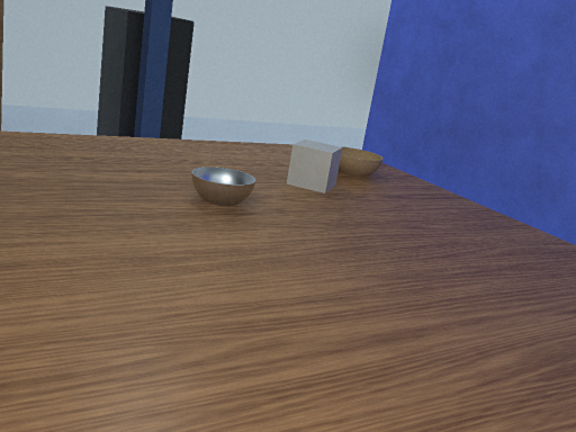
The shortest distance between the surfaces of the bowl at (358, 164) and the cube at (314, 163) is 0.07 m.
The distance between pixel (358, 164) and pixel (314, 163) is 0.15 m.
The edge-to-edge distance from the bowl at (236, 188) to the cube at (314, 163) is 0.12 m.
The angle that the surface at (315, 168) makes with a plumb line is 0 deg.
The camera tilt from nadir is 73 deg.
